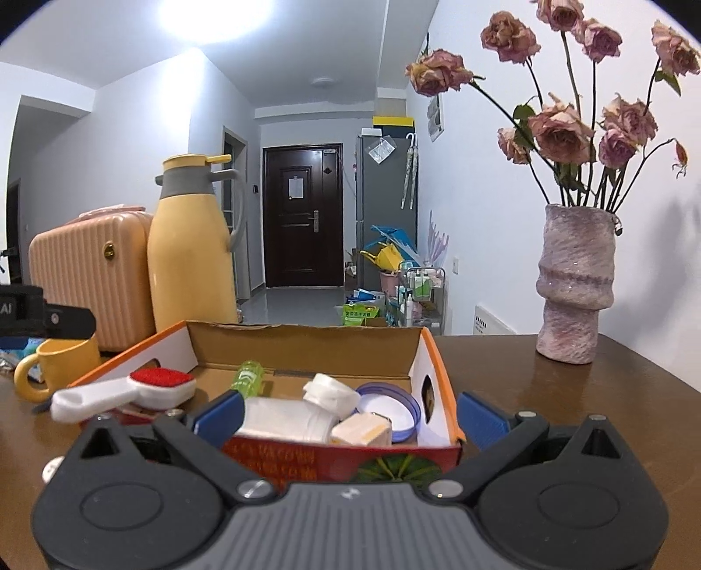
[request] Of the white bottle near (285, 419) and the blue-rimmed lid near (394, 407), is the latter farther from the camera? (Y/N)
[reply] Y
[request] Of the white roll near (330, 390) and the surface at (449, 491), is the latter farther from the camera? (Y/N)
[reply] N
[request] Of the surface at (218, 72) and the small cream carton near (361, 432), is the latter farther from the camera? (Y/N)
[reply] N
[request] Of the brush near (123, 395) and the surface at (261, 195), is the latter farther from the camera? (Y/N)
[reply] Y
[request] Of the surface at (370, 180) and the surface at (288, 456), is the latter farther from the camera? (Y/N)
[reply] N
